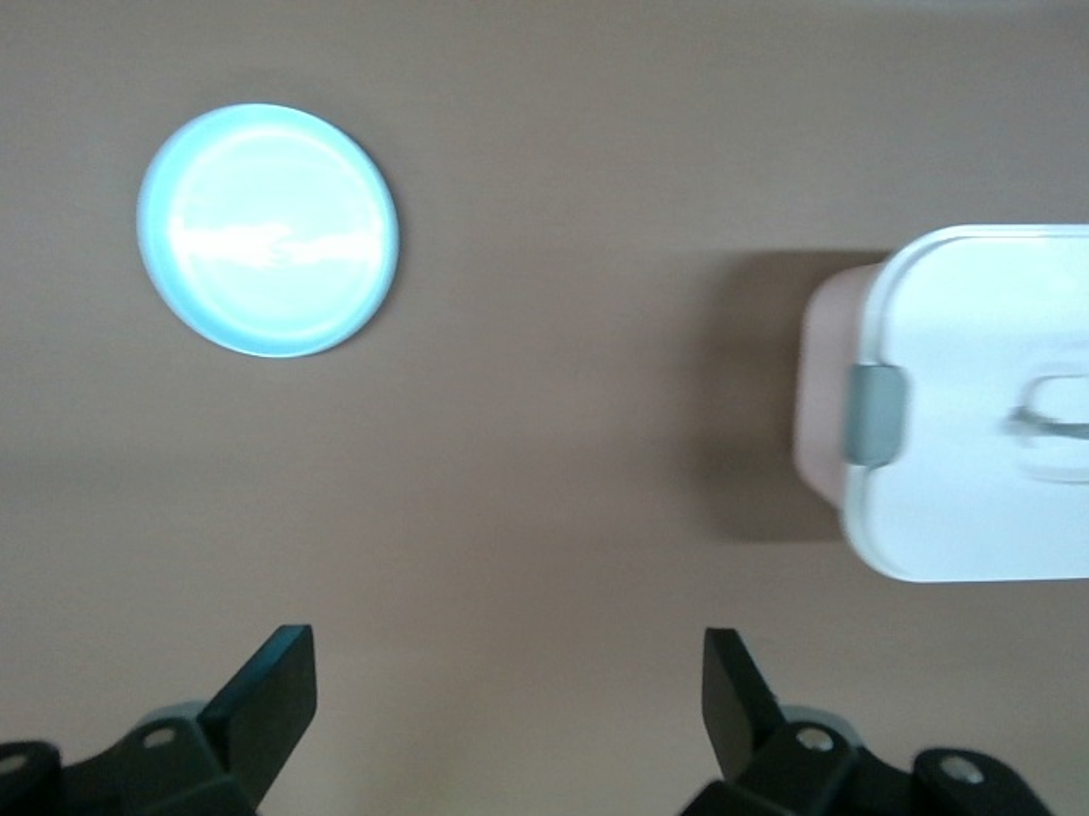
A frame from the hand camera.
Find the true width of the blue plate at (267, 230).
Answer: 7.5 in
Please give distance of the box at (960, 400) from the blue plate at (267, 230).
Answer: 19.8 in
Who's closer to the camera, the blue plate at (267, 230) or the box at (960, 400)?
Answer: the box
